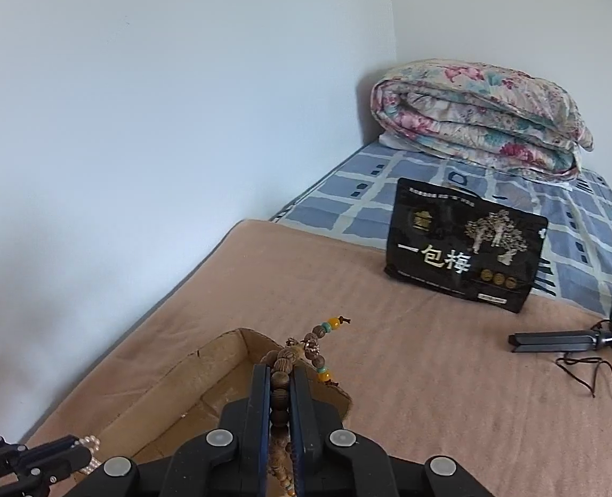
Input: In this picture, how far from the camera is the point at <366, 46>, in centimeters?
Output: 99.1cm
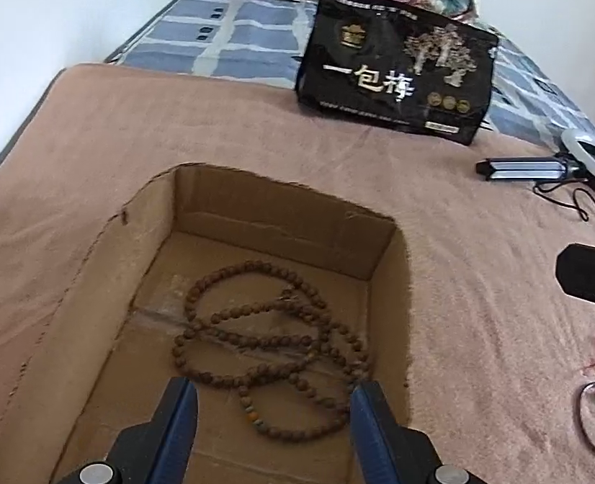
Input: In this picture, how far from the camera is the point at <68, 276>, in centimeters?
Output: 28.2cm
